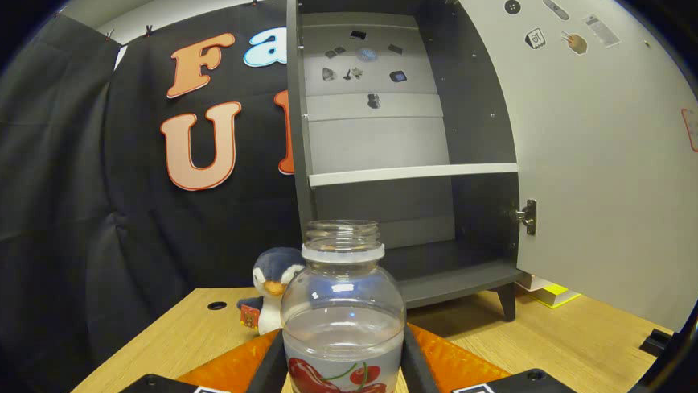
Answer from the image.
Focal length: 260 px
From where the picture was taken, pixel 341,287 is about 10.0 cm away.
Weighing the grey cabinet located at 479,105 against the penguin plush toy located at 272,283 for camera distance, the nearer is the penguin plush toy.
Looking at pixel 260,304 and pixel 324,284, what sits nearer the lens is pixel 324,284.
The camera sees pixel 213,197 at a depth of 76.2 cm.
The distance from the camera to pixel 458,227 comes out to 60.2 cm.
Of pixel 544,167 and pixel 211,60, the one with the larger depth is pixel 211,60.
